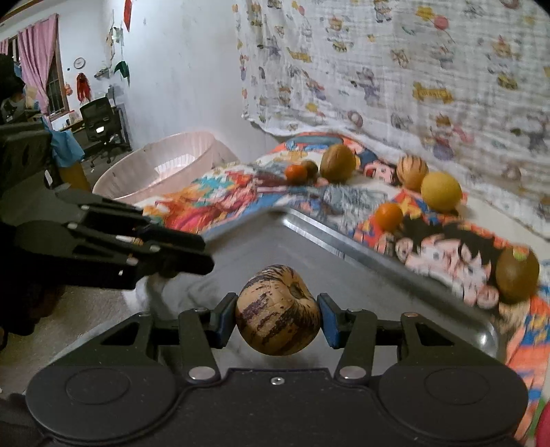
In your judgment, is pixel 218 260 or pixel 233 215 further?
pixel 233 215

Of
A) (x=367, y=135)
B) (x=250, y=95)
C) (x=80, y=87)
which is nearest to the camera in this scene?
(x=367, y=135)

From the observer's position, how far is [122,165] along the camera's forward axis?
3.296 feet

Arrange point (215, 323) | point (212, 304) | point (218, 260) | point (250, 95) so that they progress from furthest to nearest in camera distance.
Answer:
point (250, 95) → point (218, 260) → point (212, 304) → point (215, 323)

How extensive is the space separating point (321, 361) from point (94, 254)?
0.17 metres

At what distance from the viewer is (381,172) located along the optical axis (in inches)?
16.33

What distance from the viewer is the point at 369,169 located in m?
0.42

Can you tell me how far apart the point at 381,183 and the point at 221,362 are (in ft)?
1.15

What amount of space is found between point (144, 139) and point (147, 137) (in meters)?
0.12

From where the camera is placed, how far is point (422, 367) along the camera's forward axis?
52 mm

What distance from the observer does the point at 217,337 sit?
8.9 cm

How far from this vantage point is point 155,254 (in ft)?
0.52

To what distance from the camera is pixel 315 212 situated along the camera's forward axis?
32.1 cm

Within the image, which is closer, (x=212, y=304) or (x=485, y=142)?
(x=212, y=304)

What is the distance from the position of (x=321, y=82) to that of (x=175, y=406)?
0.58m

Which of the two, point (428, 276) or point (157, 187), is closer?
point (428, 276)

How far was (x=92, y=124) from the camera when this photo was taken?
2673 mm

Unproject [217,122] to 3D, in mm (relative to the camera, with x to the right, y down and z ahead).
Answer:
(-242, -459, 944)

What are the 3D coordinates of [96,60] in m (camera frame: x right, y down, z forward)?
(-3.053, -2.984, 2.728)

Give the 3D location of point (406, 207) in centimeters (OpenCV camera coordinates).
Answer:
(18.1, -4.2, 33.0)

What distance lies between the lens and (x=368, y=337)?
0.07 m

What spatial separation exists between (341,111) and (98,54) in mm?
4732

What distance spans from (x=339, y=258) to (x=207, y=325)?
0.19 meters
